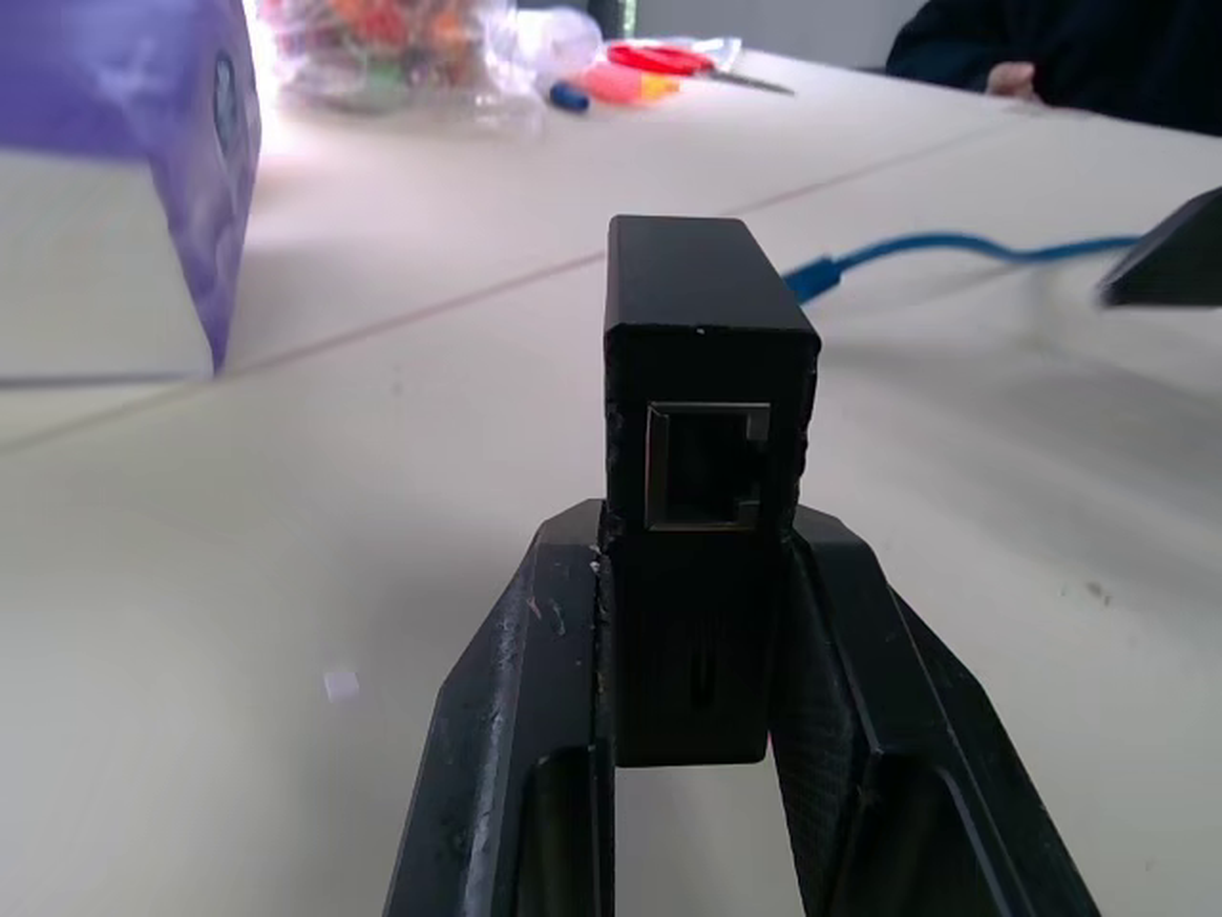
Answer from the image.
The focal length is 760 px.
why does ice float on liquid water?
Ice is less dense than liquid water, so it floats.
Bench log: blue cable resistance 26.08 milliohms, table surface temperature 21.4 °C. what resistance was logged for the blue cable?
The blue cable's logged resistance is 26.08 milliohms.
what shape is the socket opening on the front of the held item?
Roughly square
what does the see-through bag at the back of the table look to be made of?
Clear plastic
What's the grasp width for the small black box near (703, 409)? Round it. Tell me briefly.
Probably around 2 centimetres.
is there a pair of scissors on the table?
Yes
